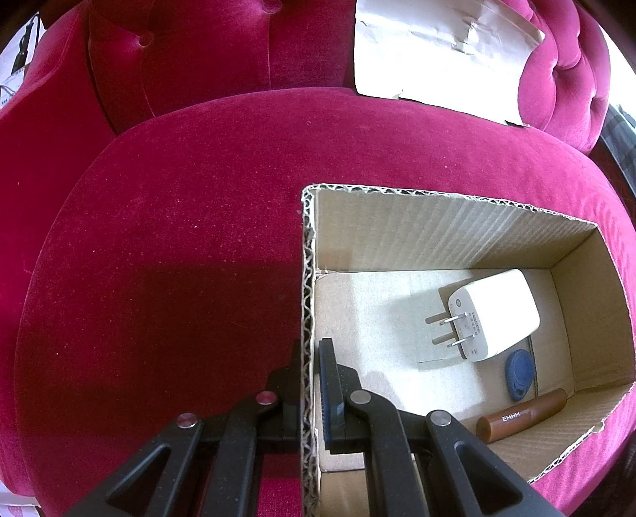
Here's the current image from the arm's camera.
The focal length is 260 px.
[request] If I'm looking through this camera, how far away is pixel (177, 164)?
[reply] I'd estimate 10.3 in.
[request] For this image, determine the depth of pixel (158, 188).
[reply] It's roughly 9.6 in from the lens.
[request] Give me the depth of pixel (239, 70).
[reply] It's roughly 12.1 in from the lens.
